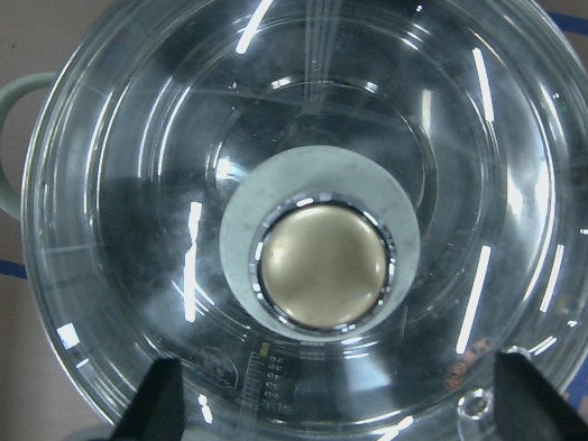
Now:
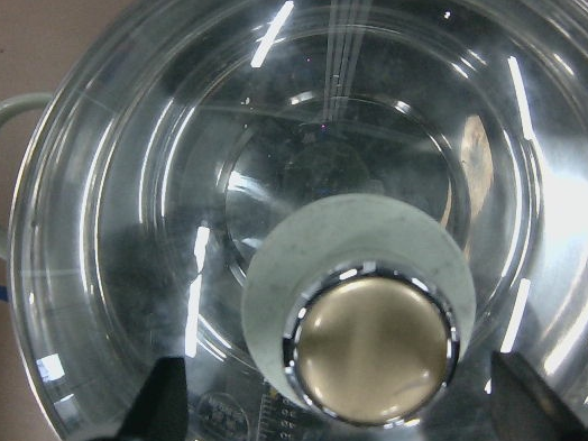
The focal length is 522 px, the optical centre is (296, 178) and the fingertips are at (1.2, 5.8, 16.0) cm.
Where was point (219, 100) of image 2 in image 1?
[208, 84]
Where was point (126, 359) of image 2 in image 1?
[134, 325]
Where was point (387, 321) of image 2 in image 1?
[337, 241]
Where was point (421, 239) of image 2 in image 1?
[370, 182]
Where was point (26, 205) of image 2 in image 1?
[36, 168]
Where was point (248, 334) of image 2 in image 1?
[226, 268]
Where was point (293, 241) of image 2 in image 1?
[262, 186]
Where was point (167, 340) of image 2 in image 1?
[168, 305]
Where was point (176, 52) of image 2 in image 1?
[167, 35]
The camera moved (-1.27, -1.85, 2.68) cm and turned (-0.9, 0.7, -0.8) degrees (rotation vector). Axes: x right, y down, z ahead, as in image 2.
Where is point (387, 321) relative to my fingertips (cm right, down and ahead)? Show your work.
Match in image 1: (337, 241)
Lens distortion: small
Without the rotation = (337, 241) rotated by (0.9, -0.7, 0.8) degrees = (330, 233)
Shift in y = 233 - 321 = -88 px
Pixels from centre = 233 - 178 = 55 px
Depth = (focal length × move down - pixels from centre × move ahead) / shift = (522 × (-1.85) - 55 × 2.68) / (-88) = (-965.7 - 147.4) / (-88) = -1113.1 / (-88) = 12.6 cm
Right of the camera = (x - centre x) × depth / focal length = (387 - 296) × 12.6 / 522 = 2.2 cm
Down from the camera = (y - centre y) × depth / focal length = (321 - 178) × 12.6 / 522 = 3.5 cm
From the fingertips = (right, down, depth) - fingertips = (2.2, 3.5, 12.6) - (1.2, 5.8, 16.0) = (1.0, -2.3, -3.4) cm
If I closed now, would that point be between the fingertips? no
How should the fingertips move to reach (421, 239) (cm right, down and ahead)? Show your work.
Match in image 1: (370, 182)
Lens distortion: small
Without the rotation = (370, 182) rotated by (0.9, -0.7, 0.8) degrees = (363, 175)
Shift in y = 175 - 239 = -64 px
Pixels from centre = 175 - 178 = -3 px
Depth = (focal length × move down - pixels from centre × move ahead) / shift = (522 × (-1.85) - (-3) × 2.68) / (-64) = (-965.7 - (-8.04)) / (-64) = -957.66 / (-64) = 15.0 cm
Right of the camera = (x - centre x) × depth / focal length = (421 - 296) × 15.0 / 522 = 3.6 cm
Down from the camera = (y - centre y) × depth / focal length = (239 - 178) × 15.0 / 522 = 1.8 cm
From the fingertips = (right, down, depth) - fingertips = (3.6, 1.8, 15.0) - (1.2, 5.8, 16.0) = (2.4, -4.0, -1.0) cm
If I closed now, would that point be between the fingertips? no
